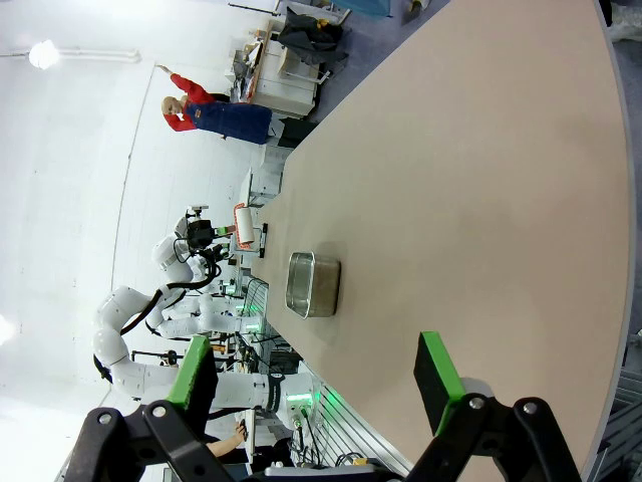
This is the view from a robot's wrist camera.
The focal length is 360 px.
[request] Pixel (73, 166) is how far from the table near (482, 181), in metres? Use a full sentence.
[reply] From the table near (482, 181) to pixel (73, 166) it is 5.43 metres.
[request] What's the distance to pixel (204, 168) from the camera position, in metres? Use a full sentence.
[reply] The distance between the lens and pixel (204, 168) is 5.00 metres.
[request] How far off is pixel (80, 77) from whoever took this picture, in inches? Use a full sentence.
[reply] Relative to the camera, pixel (80, 77) sits at a depth of 161 inches.
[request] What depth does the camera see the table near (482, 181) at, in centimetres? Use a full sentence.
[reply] Seen from the camera, the table near (482, 181) lies at a depth of 34 centimetres.
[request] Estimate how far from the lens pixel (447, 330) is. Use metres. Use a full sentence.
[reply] Pixel (447, 330) has a depth from the camera of 0.37 metres.
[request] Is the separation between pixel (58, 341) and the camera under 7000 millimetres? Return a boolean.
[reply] True
